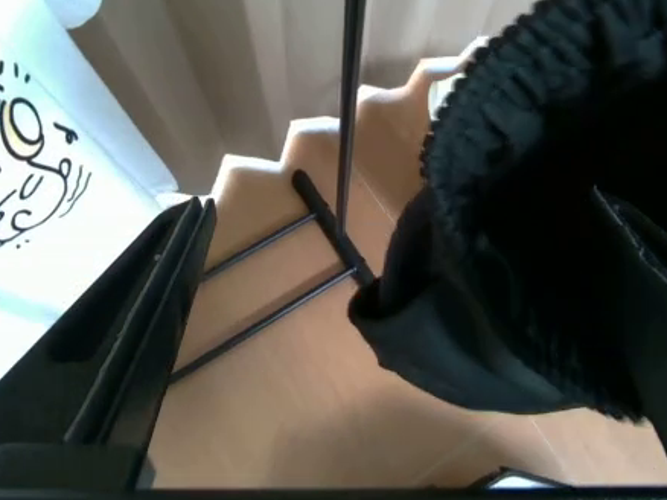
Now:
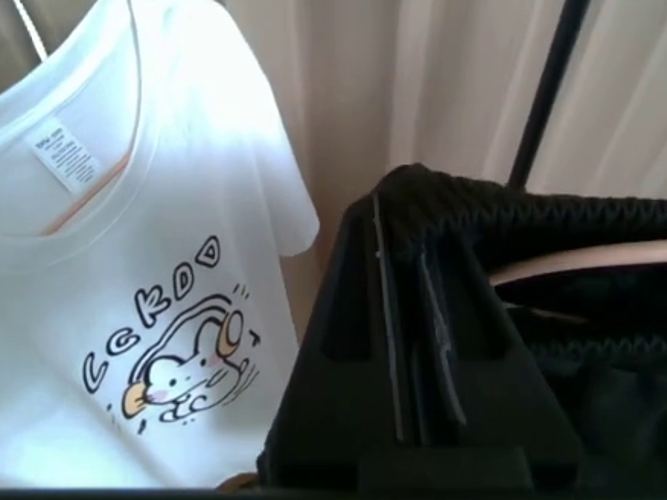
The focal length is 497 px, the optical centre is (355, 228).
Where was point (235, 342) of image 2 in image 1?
[35, 139]
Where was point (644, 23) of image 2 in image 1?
out of view
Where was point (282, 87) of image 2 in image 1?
out of view
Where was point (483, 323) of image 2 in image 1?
on the gripper
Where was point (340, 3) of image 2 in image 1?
out of view
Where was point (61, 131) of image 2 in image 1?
out of view
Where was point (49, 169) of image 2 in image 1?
out of view
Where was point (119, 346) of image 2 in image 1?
out of view
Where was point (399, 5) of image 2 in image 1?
out of view
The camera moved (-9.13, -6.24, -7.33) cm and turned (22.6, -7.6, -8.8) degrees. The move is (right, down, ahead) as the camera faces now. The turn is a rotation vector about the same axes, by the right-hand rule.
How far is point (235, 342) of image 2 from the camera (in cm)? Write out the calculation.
In image 1: (35, 139)
Lens distortion: small
With the camera's turn undone = (35, 139) rotated by (-22.6, 7.6, 8.8) degrees = (125, 296)
Shift in x = 125 − 235 = -110 px
Pixels from centre = 125 − 355 = -230 px
Depth = (focal length × move right − pixels from centre × move ahead) ÷ shift = (497 × (-9.13) − (-230) × (-7.33)) ÷ (-110) = (-4537.61 − 1685.9) ÷ (-110) = -6223.51 ÷ (-110) = 56.6 cm
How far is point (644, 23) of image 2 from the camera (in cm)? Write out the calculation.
In image 1: out of view, so can't triangulate
Depth ≈ 82.4 cm
